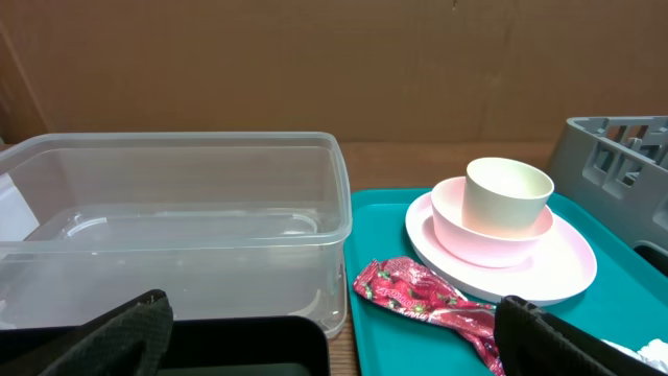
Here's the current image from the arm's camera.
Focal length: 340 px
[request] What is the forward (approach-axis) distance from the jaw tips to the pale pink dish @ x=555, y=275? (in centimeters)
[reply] 18.2 cm
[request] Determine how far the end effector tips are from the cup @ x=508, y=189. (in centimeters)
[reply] 28.4 cm
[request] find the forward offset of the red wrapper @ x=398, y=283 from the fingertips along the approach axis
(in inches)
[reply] 6.2 in
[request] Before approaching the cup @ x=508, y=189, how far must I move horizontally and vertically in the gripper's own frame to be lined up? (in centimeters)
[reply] 16.7 cm to the right, 7.0 cm down
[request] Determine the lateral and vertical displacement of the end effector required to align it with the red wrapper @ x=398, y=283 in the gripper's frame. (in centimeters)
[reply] 5.6 cm to the right, 13.2 cm down
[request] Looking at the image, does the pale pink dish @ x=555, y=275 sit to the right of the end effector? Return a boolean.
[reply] true
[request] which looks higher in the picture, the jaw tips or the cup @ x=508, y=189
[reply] the cup @ x=508, y=189
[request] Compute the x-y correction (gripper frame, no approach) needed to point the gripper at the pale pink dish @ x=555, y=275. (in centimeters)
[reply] 21.2 cm to the right, 14.3 cm down
